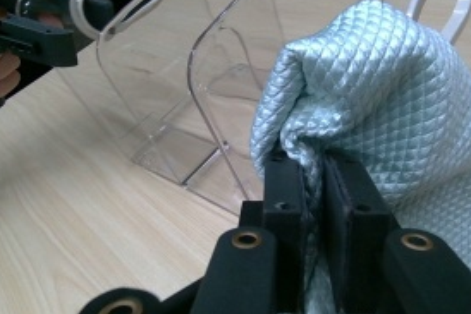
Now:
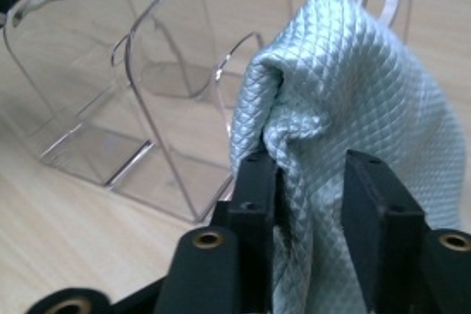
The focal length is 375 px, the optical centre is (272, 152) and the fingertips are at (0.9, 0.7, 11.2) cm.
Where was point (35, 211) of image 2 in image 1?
[120, 210]
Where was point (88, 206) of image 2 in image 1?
[167, 205]
